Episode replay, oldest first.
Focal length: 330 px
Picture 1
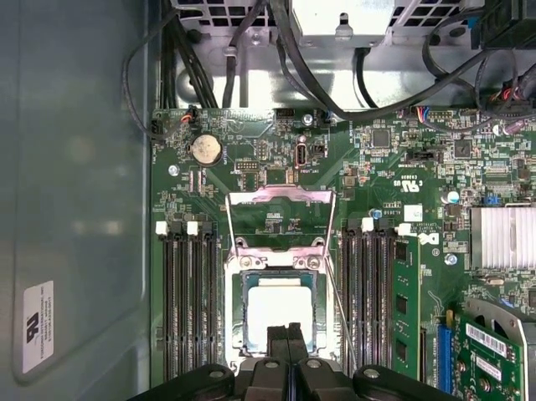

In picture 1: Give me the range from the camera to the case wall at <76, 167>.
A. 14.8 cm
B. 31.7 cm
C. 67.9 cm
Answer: A
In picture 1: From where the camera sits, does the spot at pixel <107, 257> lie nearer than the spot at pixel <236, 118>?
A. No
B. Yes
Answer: B
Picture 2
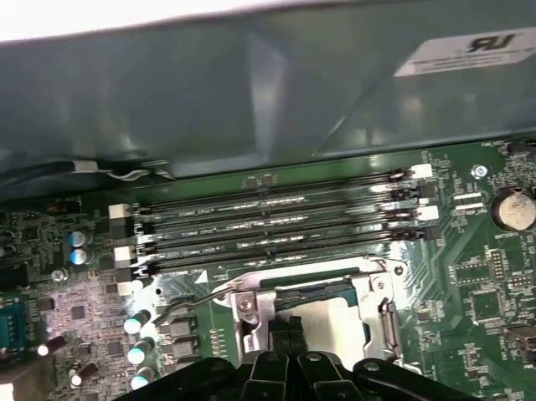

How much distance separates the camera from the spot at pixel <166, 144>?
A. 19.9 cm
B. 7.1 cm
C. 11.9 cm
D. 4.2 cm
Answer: C
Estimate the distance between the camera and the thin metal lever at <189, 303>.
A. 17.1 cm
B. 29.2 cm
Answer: A
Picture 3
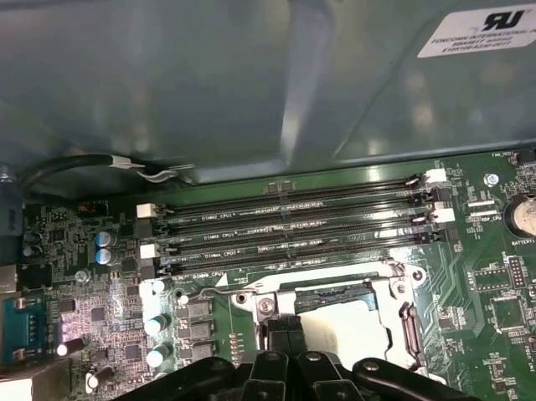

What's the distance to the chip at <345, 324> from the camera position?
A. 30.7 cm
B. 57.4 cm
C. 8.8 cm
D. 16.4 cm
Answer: D
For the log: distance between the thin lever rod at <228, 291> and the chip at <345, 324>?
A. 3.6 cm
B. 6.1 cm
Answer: B
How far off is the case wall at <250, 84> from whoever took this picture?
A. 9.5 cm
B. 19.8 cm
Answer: A
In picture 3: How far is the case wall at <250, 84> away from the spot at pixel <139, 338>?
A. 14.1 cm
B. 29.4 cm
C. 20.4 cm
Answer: A
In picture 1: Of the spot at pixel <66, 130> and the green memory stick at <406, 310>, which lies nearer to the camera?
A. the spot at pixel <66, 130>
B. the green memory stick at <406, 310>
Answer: A
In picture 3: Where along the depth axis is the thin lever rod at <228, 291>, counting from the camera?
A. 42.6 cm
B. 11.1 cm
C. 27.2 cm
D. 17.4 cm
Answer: D
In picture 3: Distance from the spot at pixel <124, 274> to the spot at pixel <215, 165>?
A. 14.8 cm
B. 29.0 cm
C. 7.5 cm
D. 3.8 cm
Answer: C
